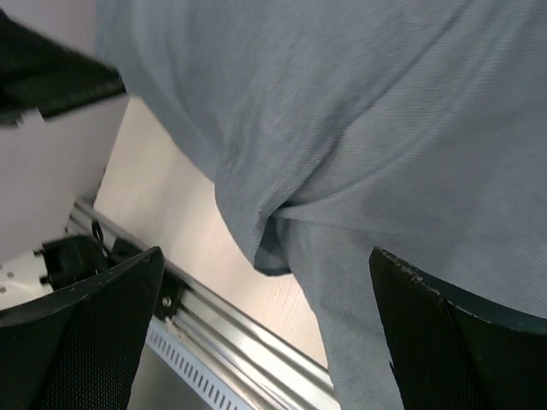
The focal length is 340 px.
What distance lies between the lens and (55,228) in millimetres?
731

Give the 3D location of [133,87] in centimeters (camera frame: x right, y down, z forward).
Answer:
(-20.7, -17.9, 49.3)

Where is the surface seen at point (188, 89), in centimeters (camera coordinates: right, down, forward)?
(-8.9, -12.5, 35.0)

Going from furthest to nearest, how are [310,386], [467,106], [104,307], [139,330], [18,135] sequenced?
[18,135] → [310,386] → [467,106] → [139,330] → [104,307]

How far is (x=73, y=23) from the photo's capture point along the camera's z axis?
0.625m

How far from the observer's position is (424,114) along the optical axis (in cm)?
21.3

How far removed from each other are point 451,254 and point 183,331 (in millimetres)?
374

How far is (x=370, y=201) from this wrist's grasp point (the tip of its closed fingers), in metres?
0.116

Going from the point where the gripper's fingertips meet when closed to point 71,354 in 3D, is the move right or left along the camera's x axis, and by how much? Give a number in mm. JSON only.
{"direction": "left", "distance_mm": 45}

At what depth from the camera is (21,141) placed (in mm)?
630

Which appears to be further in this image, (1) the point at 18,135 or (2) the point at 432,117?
(1) the point at 18,135

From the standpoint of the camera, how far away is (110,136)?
74.5 centimetres

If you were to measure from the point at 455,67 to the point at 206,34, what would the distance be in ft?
0.711

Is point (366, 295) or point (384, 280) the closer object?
point (384, 280)

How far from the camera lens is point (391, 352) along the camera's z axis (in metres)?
0.124

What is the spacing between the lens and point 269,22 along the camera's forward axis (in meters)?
0.258

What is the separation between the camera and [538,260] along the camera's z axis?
0.270m

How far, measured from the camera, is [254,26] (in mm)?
268

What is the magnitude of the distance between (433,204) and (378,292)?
0.417 feet

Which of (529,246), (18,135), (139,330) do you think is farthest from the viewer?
(18,135)

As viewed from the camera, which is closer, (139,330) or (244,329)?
(139,330)

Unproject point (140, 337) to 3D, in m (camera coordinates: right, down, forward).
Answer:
(-0.049, 0.048, 0.124)

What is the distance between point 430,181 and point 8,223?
2.529ft

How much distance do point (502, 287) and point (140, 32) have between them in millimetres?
465

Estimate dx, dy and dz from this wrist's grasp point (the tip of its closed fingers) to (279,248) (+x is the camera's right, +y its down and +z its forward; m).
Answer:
(0.009, 0.022, 0.193)

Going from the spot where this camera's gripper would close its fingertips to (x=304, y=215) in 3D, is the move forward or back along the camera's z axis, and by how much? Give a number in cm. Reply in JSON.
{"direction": "forward", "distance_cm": 11.8}

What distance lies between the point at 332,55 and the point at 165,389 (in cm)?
49.1
